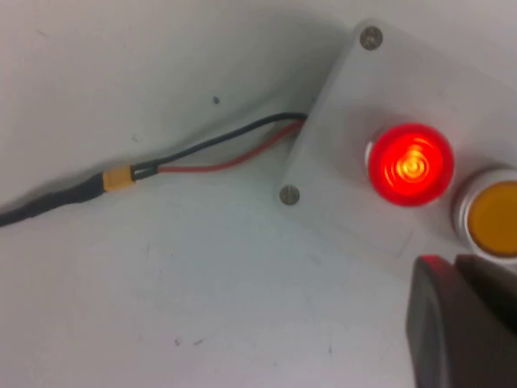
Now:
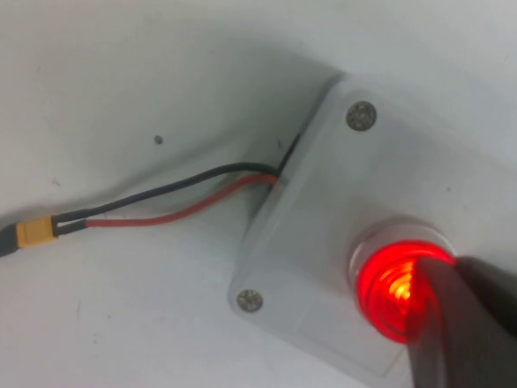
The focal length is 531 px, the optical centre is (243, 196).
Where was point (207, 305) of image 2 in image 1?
[258, 241]
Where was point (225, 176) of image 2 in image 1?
[272, 125]
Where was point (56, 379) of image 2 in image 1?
[132, 310]
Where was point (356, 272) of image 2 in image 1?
[370, 157]
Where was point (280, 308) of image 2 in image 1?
[313, 200]
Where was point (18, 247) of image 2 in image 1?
[104, 191]
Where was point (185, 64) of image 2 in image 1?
[238, 35]
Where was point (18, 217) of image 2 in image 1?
[103, 168]
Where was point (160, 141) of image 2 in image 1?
[217, 101]
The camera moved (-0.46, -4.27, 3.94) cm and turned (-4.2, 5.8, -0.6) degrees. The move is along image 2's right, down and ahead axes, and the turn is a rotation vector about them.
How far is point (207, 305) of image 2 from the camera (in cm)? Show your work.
In image 1: (258, 241)
Lens distortion: small
Corrected for the turn = (258, 241) rotated by (4.2, -5.8, 0.6) degrees = (204, 202)
Shift in y = 202 - 305 = -103 px
Pixels from centre = 202 - 196 = 6 px
Depth = (focal length * move down - pixels from centre * move ahead) / shift = (531 * (-4.27) - 6 * 3.94) / (-103) = (-2267.37 - 23.64) / (-103) = -2291.01 / (-103) = 22.2 cm
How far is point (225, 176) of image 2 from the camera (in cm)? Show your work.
In image 1: (272, 125)
Lens distortion: small
Corrected for the turn = (272, 125) rotated by (4.2, -5.8, 0.6) degrees = (219, 85)
Shift in y = 85 - 176 = -91 px
Pixels from centre = 85 - 196 = -111 px
Depth = (focal length * move down - pixels from centre * move ahead) / shift = (531 * (-4.27) - (-111) * 3.94) / (-91) = (-2267.37 - (-437.34)) / (-91) = -1830.03 / (-91) = 20.1 cm
